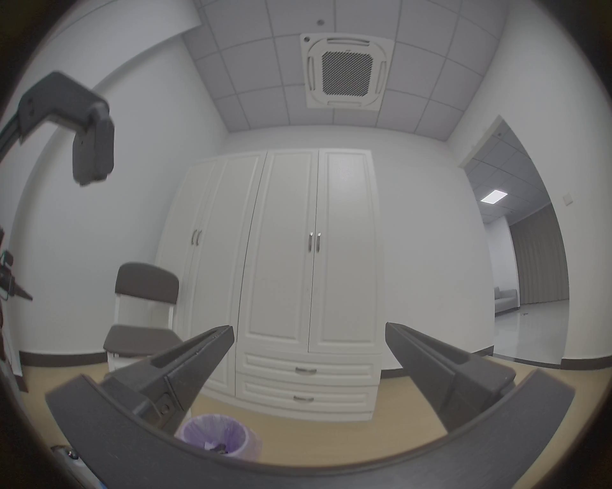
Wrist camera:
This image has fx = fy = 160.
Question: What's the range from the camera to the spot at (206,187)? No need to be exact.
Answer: Roughly 112 centimeters.

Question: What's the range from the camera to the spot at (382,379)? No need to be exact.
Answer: Roughly 111 centimeters.

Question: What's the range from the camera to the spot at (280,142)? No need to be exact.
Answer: Roughly 194 centimeters.

